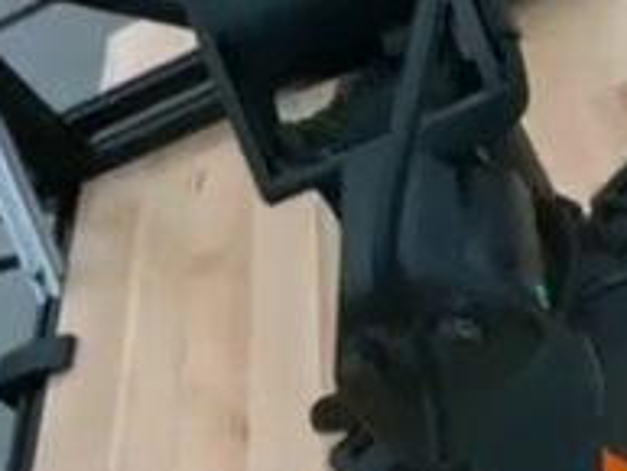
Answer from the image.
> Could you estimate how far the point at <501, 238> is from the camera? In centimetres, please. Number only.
27.6
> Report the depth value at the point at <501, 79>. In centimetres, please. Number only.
28.0
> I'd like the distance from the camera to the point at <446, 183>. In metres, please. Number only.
0.279
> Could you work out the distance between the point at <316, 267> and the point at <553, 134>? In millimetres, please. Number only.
163
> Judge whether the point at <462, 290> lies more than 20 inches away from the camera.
no
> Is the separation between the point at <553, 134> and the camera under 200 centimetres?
yes
